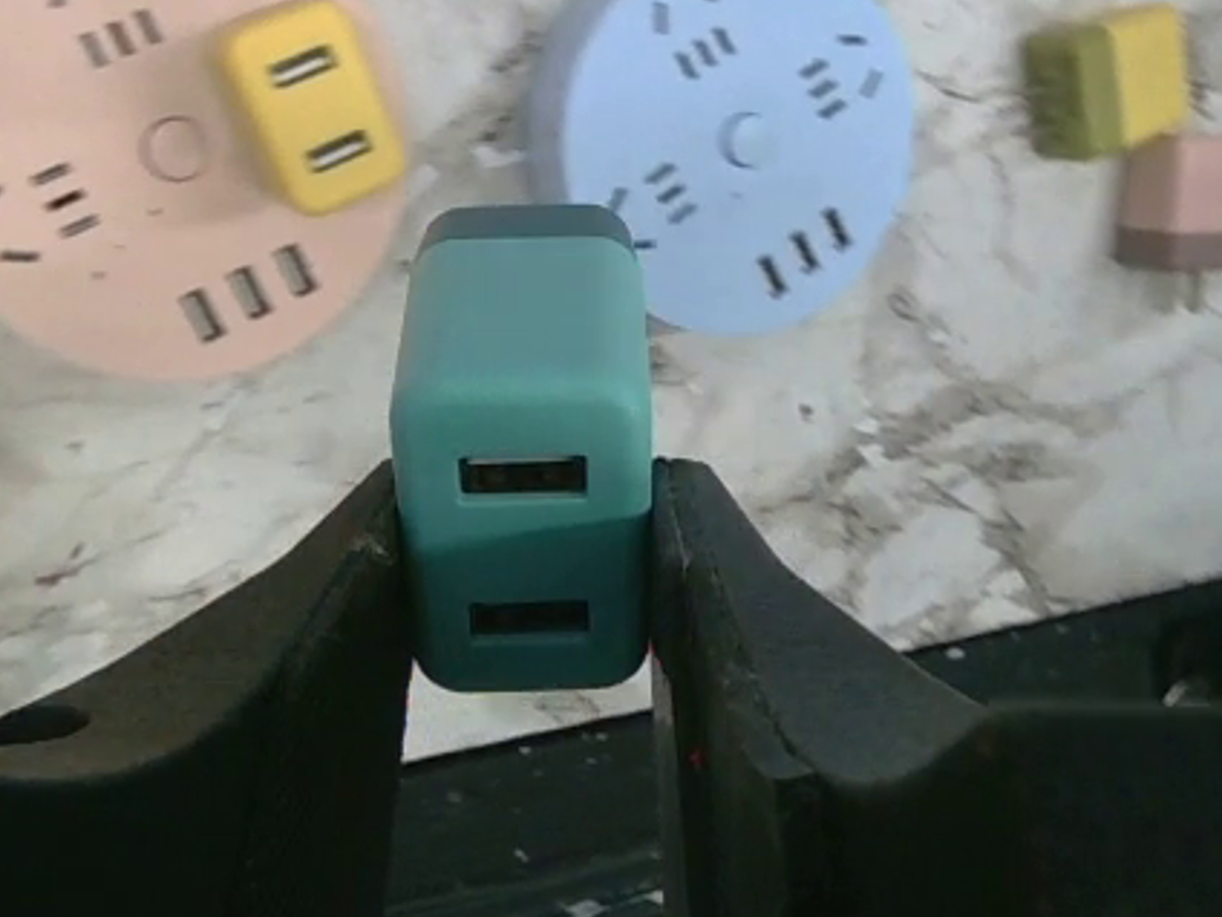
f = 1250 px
Input: A tight bounding box around the round blue socket hub must grow to also include the round pink power strip. Which side edge has to be pushed outward, the left or right one?
Output: Left.
Input: The round pink power strip would linger in the frame longest under a pan in which direction, right or left?
Output: Left.
Input: If you flipped this picture across its vertical axis, on which side of the round blue socket hub would the yellow plug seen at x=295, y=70 be: right or left?
Output: Right.
